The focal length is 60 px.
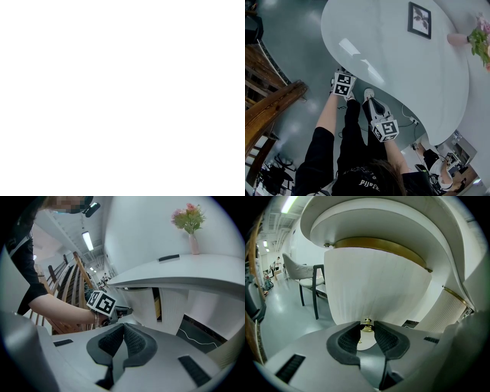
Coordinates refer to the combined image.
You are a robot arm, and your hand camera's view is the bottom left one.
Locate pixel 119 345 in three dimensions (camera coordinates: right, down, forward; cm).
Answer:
(-0.8, 9.4, 8.5)

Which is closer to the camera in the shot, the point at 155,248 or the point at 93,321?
the point at 93,321

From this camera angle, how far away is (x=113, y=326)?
0.096m

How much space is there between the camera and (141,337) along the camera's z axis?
0.065 m

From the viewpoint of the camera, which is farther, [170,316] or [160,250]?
[160,250]

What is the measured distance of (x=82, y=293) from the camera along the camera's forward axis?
1430mm

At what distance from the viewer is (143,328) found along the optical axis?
0.086m

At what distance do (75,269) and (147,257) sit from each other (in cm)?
212.3

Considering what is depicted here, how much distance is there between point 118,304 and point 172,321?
163.7cm

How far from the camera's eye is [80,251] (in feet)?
6.544

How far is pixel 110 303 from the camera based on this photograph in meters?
0.183

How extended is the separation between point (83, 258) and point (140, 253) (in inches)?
131.26

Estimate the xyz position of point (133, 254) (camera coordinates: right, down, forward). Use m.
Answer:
(0.184, -0.721, 0.937)

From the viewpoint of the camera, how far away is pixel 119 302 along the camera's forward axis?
6.116ft

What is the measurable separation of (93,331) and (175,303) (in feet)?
0.858

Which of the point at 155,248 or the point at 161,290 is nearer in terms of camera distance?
the point at 161,290

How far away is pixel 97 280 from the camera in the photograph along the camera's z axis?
392.8 centimetres

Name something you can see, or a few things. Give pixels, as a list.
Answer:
- drawer (143, 305)
